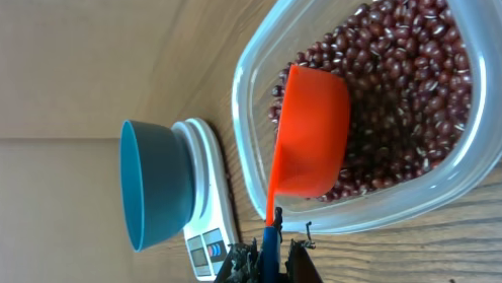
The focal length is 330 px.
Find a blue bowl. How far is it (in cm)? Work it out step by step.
Position in the image: (157, 183)
Edge pixels: (153, 124), (160, 240)
Apparent span = √((160 - 153)² + (240 - 124)²) = 116 px
True span ≈ 13.9 cm
Distance = focal length × true span / apparent span = 330 × 13.9 / 116 = 39.5 cm
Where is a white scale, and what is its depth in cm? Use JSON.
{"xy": [208, 229], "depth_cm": 41.8}
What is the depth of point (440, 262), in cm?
18.2
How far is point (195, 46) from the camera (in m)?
0.498
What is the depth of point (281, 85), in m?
0.226
